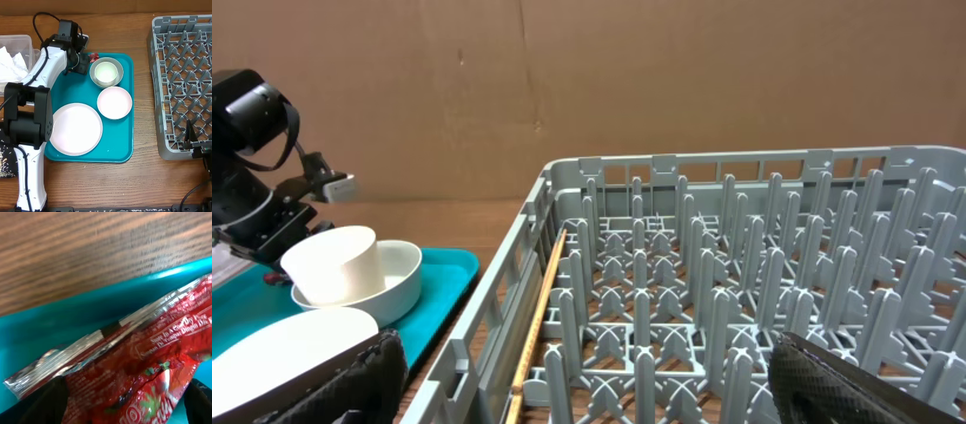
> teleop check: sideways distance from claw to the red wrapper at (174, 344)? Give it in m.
0.02 right
